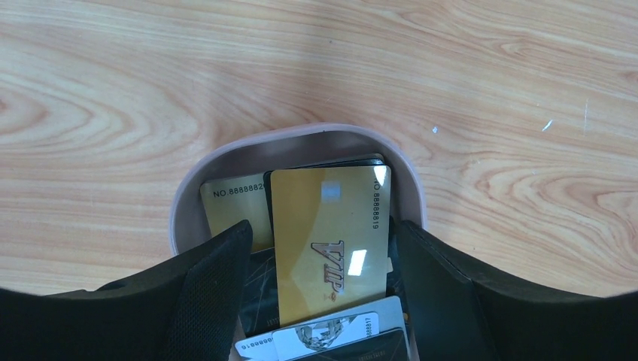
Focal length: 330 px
- Euclidean distance point column 583, row 74 to the credit cards near column 331, row 241: 6.4 in
- Euclidean distance point column 508, row 22 to the oval pale-rimmed tray near column 301, row 134: 4.6 in
- Euclidean distance point column 564, row 26 to point column 483, row 123: 2.5 in
- Euclidean distance point column 185, row 69 to point column 603, row 67: 8.5 in
- depth reading for the credit cards near column 331, row 241: 5.7 in
- measured depth of point column 483, row 123: 6.8 in
